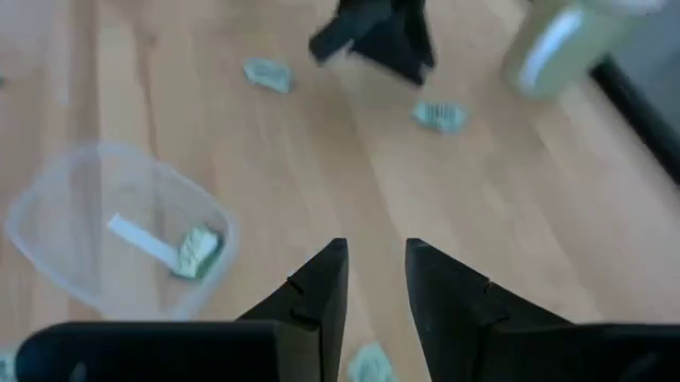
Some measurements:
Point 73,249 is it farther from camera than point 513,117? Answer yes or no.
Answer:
no
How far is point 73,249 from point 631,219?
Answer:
483 mm
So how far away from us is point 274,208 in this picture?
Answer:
292 mm
